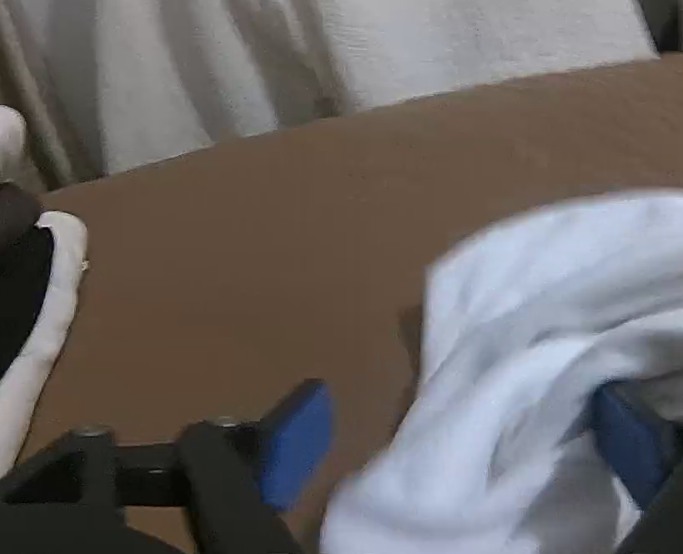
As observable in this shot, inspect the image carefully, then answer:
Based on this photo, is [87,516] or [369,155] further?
[369,155]

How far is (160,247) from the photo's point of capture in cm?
50.4

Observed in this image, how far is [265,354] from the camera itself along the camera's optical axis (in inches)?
13.71

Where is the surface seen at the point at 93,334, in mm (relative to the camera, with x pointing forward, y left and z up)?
(425, 181, -41)

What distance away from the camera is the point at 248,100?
85.9cm

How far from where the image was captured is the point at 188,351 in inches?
14.74

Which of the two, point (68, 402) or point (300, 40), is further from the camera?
point (300, 40)

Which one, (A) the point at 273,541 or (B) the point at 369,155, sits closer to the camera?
(A) the point at 273,541

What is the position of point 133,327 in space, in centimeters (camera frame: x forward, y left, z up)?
(41.4, 14.6, -3.5)

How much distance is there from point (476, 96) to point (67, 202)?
1.534ft

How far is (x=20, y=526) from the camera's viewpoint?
69 mm

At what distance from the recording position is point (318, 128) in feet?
2.027

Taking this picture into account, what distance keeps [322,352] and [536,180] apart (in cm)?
19.9

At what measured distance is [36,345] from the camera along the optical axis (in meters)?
0.391

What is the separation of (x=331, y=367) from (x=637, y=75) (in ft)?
1.390

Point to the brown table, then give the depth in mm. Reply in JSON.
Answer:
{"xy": [364, 198], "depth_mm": 466}

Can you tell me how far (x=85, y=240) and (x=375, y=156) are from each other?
268mm

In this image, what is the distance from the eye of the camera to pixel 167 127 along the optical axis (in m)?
0.905
